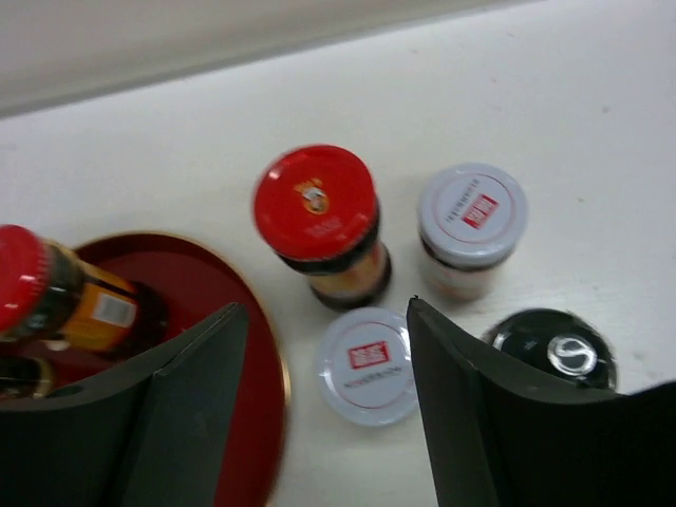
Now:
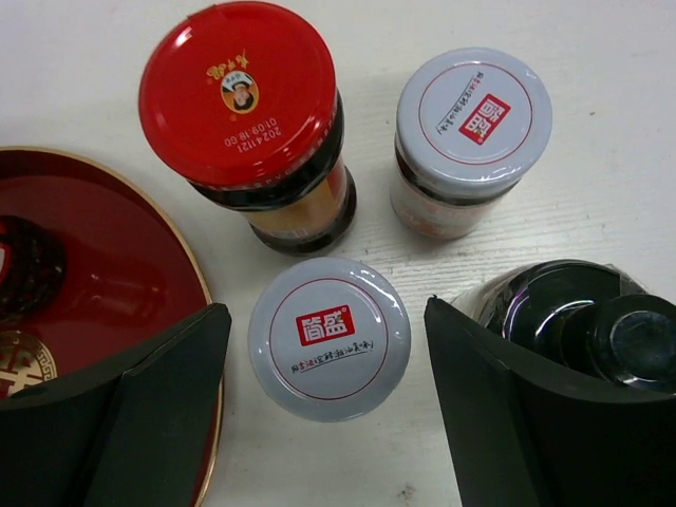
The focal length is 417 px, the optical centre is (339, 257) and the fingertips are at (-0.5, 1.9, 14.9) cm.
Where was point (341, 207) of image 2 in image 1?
[380, 274]
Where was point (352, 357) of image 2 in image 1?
[388, 378]
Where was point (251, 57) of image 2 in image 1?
[323, 179]
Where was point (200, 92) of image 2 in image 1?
[290, 200]
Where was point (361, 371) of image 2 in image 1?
[394, 388]
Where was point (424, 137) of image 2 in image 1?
[437, 225]
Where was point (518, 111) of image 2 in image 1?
[503, 205]
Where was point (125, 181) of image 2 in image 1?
[219, 256]
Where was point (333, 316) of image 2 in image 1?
[374, 348]
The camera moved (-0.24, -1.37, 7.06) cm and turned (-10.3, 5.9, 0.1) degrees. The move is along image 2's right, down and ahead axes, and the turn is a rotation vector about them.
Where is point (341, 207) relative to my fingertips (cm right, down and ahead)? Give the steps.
Match in image 1: (380, 274)
Lens distortion: small
Without the rotation = (380, 274) rotated by (10.3, -5.9, -0.1) degrees = (337, 199)
Disparity in y = 199 − 207 = -8 px, too small to triangulate
Estimated depth ≈ 21.7 cm
Right of the camera = (x − centre x) × depth ÷ focal length = (341 − 339) × 21.7 ÷ 417 = 0.1 cm
Down from the camera = (y − centre y) × depth ÷ focal length = (207 − 257) × 21.7 ÷ 417 = -2.6 cm
Offset = (right, down, depth) − fingertips = (0.1, -2.6, 21.7) − (-0.5, 1.9, 14.9) = (0.6, -4.5, 6.8) cm
Would closing now pinch that exact spot? no
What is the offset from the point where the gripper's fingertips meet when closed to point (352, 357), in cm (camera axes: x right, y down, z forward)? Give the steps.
Match in image 1: (388, 378)
Lens distortion: small
Without the rotation = (388, 378) rotated by (10.3, -5.9, -0.1) degrees = (344, 299)
Disparity in y = 299 − 357 = -58 px
Pixels from centre = 299 − 257 = 42 px
Depth = (focal length × move down − pixels from centre × move ahead) ÷ disparity = (417 × (-1.37) − 42 × 7.06) ÷ (-58) = (-571.29 − 296.52) ÷ (-58) = -867.81 ÷ (-58) = 15.0 cm
Right of the camera = (x − centre x) × depth ÷ focal length = (352 − 339) × 15.0 ÷ 417 = 0.5 cm
Down from the camera = (y − centre y) × depth ÷ focal length = (357 − 257) × 15.0 ÷ 417 = 3.6 cm
Offset = (right, down, depth) − fingertips = (0.5, 3.6, 15.0) − (-0.5, 1.9, 14.9) = (1.0, 1.7, 0.1) cm
Would closing now pinch that exact spot? maybe
